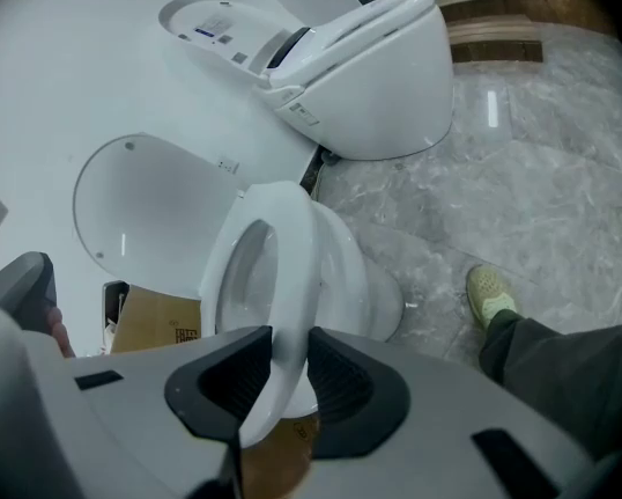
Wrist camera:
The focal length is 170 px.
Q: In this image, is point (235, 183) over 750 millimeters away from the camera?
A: No.
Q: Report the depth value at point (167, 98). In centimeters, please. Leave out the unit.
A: 37.6
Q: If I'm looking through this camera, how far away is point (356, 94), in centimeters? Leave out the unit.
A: 37.0
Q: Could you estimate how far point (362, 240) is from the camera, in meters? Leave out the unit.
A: 0.618
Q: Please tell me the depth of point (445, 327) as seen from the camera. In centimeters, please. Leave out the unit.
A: 37.3
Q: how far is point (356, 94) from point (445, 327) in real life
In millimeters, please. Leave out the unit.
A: 645
